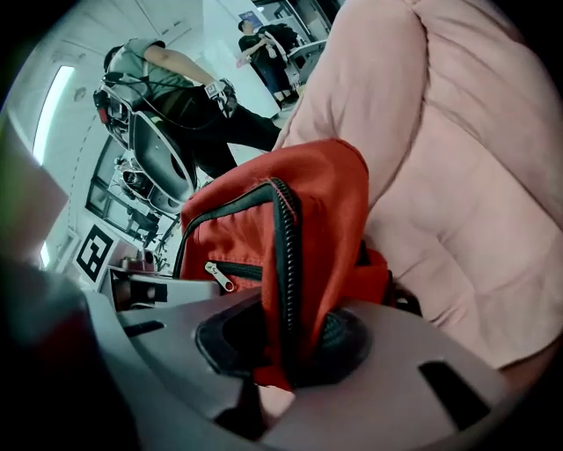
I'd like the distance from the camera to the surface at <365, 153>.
161 mm
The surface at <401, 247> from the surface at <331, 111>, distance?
223 mm
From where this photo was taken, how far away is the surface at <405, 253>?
150 mm
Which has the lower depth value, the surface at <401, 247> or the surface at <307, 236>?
the surface at <307, 236>
